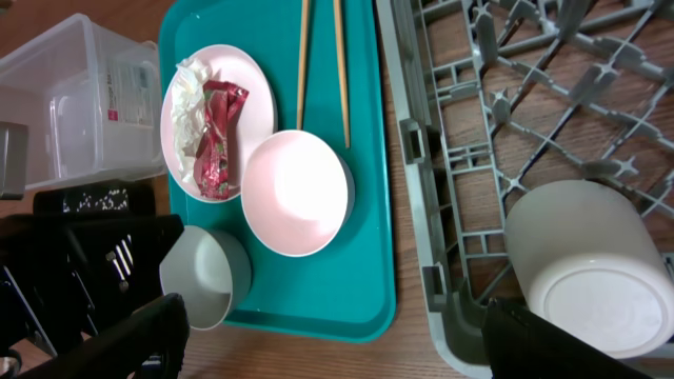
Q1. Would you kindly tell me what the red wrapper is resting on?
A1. The red wrapper is on a pink plate, next to some crumpled white material.

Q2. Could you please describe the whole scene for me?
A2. A teal tray sits on a wood-grain surface, holding used-looking tableware and some crumpled waste. To its right is a grey plastic rack with a white cup lying in it, and to its left is a clear plastic container. Black gripper parts reach in from the lower edges of the view.

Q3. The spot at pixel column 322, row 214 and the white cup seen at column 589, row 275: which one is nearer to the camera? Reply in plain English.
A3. The white cup seen at column 589, row 275, by the look of it.

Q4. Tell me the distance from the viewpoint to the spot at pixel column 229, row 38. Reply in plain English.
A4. That's 16.7 in.

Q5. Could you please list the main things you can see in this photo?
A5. Tray, chopsticks, cups, bowl, plate, wrapper, rack, plastic container

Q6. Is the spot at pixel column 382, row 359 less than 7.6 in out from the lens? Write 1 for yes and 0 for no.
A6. 0

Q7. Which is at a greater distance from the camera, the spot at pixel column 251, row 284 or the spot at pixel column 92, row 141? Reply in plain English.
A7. The spot at pixel column 92, row 141 is more distant.

